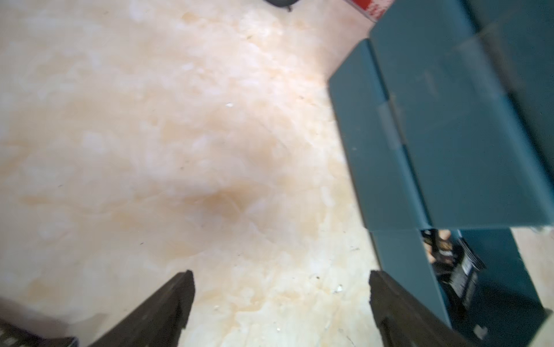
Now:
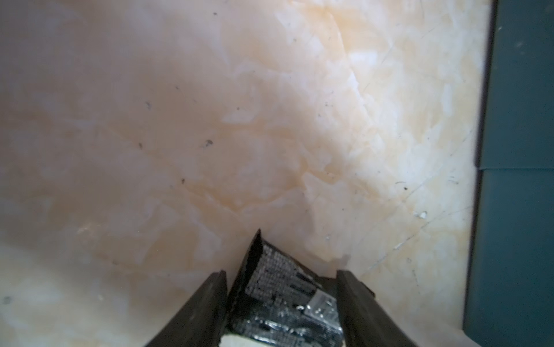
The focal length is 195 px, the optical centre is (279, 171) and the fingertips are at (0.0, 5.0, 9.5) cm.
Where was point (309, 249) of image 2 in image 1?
out of view
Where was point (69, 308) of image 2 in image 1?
out of view
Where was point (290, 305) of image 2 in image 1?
out of view
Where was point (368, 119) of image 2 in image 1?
[272, 245]
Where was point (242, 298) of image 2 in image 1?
out of view
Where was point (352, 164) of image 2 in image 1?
[270, 284]
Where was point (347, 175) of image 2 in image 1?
[269, 295]
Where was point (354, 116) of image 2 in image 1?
[261, 249]
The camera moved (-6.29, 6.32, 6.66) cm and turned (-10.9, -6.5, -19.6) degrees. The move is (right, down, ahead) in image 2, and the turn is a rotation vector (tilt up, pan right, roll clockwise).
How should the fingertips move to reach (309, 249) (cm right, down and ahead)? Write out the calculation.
Match in image 1: out of view, so can't triangulate
Depth ≈ 12.2 cm
Right of the camera ≈ 1.9 cm
Down from the camera ≈ 4.6 cm
Offset = (right, down, depth) - fingertips = (1.9, 4.6, 12.2) - (0.0, 5.0, 9.5) = (1.9, -0.4, 2.7) cm
Would closing now pinch that exact spot? no
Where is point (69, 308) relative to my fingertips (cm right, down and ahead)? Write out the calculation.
Match in image 1: out of view, so can't triangulate
Depth ≈ 8.3 cm
Right of the camera ≈ -8.9 cm
Down from the camera ≈ 5.5 cm
Offset = (right, down, depth) - fingertips = (-8.9, 5.5, 8.3) - (0.0, 5.0, 9.5) = (-8.9, 0.5, -1.2) cm
Would closing now pinch that exact spot? no
